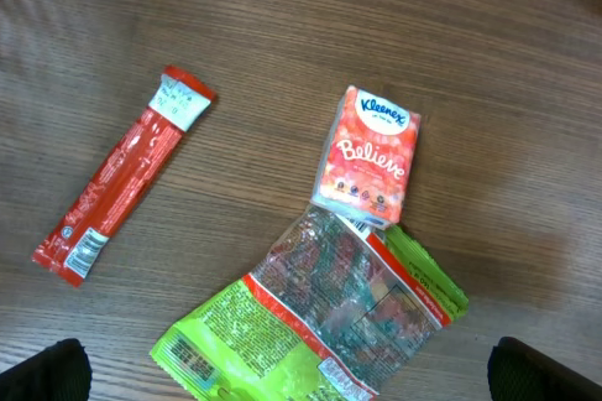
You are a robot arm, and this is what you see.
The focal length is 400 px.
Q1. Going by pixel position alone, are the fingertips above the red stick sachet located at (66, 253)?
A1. No.

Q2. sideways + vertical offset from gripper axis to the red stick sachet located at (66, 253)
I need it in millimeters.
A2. Left: 142 millimeters; down: 58 millimeters.

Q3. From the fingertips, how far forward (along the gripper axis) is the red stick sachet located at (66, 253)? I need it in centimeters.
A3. Roughly 14.5 centimeters.

